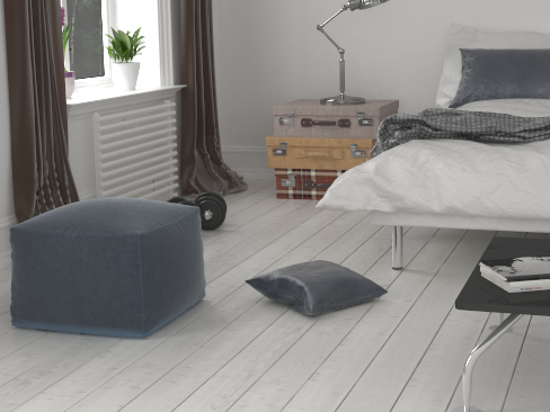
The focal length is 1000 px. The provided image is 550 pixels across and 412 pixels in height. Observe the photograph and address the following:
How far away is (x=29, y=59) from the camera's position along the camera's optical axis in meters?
4.42

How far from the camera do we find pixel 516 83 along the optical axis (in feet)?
17.7

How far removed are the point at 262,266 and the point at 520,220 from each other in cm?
112

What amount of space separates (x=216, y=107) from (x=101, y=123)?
1298mm

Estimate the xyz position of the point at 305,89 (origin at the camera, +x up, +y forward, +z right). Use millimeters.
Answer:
(765, 6514, 203)

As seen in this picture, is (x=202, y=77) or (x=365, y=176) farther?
(x=202, y=77)

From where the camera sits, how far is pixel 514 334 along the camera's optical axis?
132 inches

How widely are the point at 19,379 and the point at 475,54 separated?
3509 millimetres

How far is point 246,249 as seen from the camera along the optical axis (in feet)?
15.3

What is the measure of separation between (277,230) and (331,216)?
1.40 ft

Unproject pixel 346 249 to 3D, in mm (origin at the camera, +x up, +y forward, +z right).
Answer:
(-199, 4625, 331)

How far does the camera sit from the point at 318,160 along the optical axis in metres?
5.82

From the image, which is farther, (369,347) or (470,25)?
(470,25)

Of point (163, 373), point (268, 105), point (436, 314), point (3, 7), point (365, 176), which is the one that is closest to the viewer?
point (163, 373)

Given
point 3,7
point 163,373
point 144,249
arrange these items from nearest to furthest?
1. point 163,373
2. point 144,249
3. point 3,7

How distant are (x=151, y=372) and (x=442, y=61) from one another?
368cm

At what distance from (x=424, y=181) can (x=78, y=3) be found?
2592 mm

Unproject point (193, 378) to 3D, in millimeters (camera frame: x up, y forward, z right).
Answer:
(-515, 3025, -243)

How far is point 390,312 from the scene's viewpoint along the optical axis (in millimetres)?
3634

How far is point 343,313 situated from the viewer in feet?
11.9

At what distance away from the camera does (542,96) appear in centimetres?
535

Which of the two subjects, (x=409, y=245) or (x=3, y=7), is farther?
(x=409, y=245)

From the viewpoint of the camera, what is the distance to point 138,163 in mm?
5406
